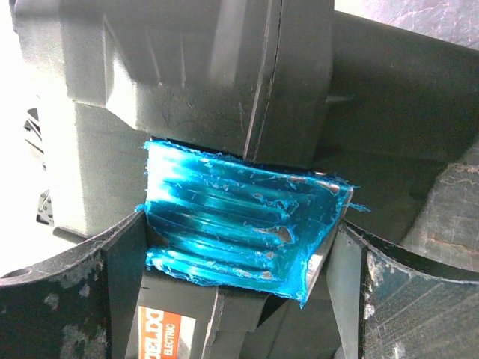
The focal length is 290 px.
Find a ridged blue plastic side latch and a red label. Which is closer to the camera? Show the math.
Ridged blue plastic side latch: at (243, 224), depth ≈ 12.2 cm
Red label: at (159, 325), depth ≈ 18.0 cm
Depths: 12.2 < 18.0
Closer: ridged blue plastic side latch
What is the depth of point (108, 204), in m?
0.151
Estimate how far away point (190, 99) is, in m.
0.107
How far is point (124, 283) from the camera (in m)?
0.109
